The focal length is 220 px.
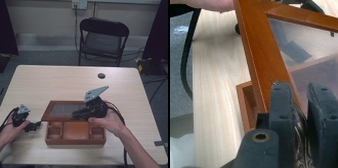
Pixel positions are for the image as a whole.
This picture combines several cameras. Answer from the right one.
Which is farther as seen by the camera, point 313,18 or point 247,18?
point 313,18

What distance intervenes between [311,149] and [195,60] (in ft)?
1.133

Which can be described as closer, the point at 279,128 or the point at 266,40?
the point at 279,128

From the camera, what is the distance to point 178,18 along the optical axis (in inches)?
71.51

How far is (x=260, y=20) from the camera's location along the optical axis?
0.206m

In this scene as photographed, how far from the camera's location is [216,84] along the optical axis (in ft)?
1.175

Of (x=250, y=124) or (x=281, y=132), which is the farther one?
(x=250, y=124)

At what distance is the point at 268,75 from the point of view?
0.161 metres

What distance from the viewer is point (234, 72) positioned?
1.191 feet

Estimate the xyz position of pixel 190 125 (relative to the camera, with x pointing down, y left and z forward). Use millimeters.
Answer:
(90, 134, 496)

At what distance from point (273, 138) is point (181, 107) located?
127.8 centimetres

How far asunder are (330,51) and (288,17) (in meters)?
0.057

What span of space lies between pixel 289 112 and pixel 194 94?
297mm

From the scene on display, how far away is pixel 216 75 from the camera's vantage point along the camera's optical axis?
37.0 centimetres

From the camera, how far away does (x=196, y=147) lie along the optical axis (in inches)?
11.93

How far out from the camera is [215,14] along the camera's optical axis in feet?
1.544

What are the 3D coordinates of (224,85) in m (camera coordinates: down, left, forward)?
(0.002, 0.044, 0.352)

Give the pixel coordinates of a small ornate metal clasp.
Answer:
[302,162]
